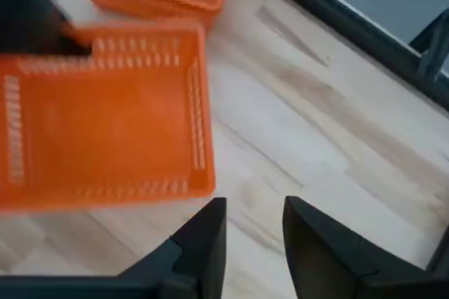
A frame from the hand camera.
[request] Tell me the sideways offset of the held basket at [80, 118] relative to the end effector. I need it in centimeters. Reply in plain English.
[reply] For the held basket at [80, 118]: 15.0 cm to the left.
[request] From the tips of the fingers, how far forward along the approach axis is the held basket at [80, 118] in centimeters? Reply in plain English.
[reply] It's 20.7 cm.
